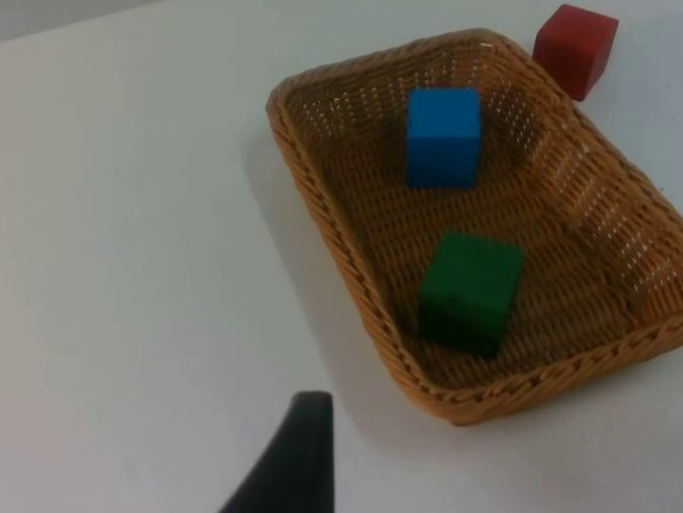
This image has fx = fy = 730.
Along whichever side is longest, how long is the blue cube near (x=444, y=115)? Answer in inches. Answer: It's 2.7 in long.
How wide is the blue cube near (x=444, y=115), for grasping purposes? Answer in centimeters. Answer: 4.7 cm wide.
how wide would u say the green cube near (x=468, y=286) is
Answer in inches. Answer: I'd put it at 2.0 in.
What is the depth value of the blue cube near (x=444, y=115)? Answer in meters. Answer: Close to 0.503 m.
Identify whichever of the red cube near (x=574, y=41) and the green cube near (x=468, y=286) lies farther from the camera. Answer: It would be the red cube.
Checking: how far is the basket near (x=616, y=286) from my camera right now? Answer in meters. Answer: About 0.466 m.
